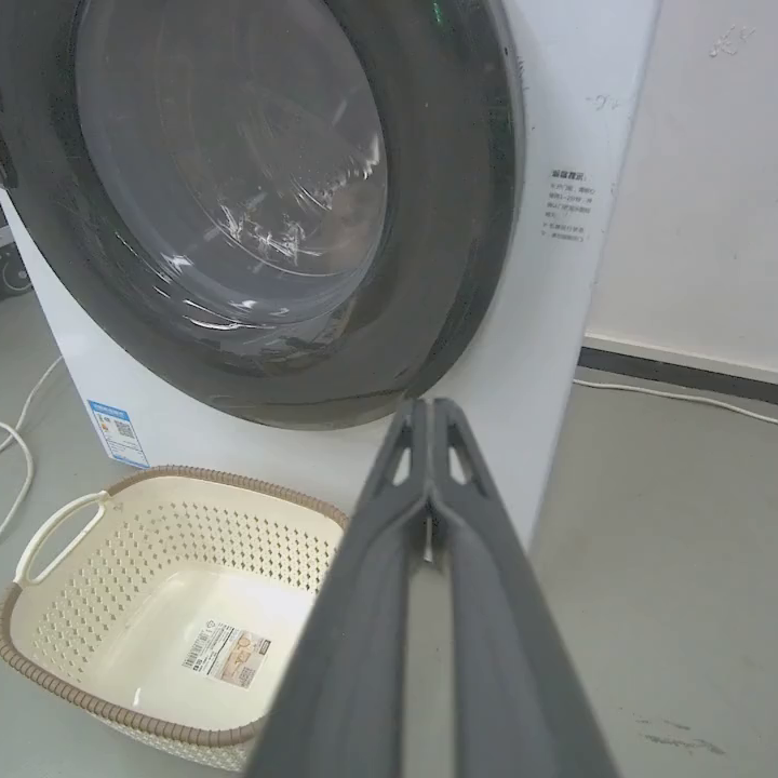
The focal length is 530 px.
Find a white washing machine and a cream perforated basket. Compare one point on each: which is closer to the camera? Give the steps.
White washing machine: at (306, 174), depth ≈ 45.8 cm
Cream perforated basket: at (152, 625), depth ≈ 60.1 cm
Comparison: 45.8 < 60.1
Closer: white washing machine
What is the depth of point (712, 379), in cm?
95.7
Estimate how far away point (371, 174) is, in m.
0.432
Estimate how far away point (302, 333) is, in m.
0.478
